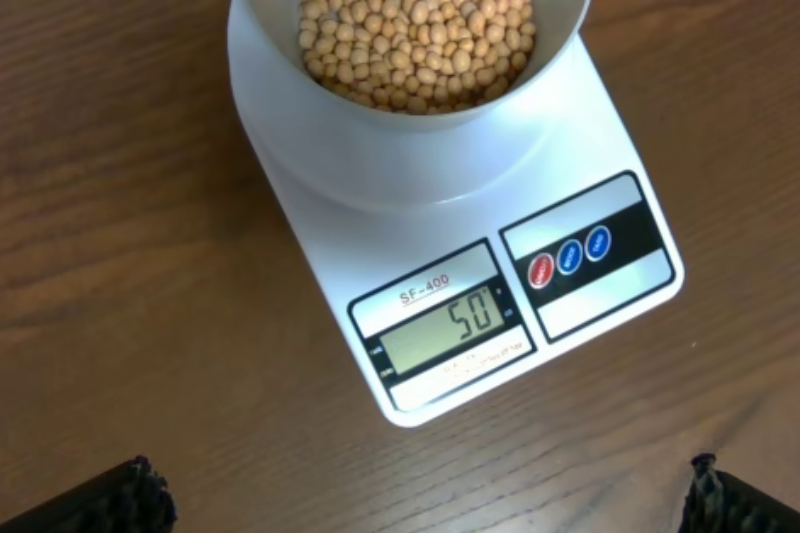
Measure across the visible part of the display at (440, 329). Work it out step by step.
Real size ~ 5.2 cm
Edge pixels: (388, 354), (496, 304)
Size in pixels = sqrt((496 - 388)**2 + (354 - 304)**2) = 119 px
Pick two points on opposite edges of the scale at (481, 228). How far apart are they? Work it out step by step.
Real size ~ 15.0 cm
Edge pixels: (294, 228), (600, 81)
Size in pixels = sqrt((600 - 294)**2 + (228 - 81)**2) = 339 px
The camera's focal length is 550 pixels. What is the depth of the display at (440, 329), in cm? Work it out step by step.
Depth = focal length * real size / size in pixels = 550 * 5.2 / 119 = 24.0 cm
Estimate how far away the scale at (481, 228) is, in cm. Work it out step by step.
Depth = focal length * real size / size in pixels = 550 * 15.0 / 339 = 24.3 cm
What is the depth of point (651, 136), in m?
0.270
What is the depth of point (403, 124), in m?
0.195
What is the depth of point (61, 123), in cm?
25.1
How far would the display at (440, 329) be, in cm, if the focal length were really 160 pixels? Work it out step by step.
Depth = focal length * real size / size in pixels = 160 * 5.2 / 119 = 7.0 cm
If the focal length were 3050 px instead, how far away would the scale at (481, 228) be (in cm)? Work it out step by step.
Depth = focal length * real size / size in pixels = 3050 * 15.0 / 339 = 135.0 cm
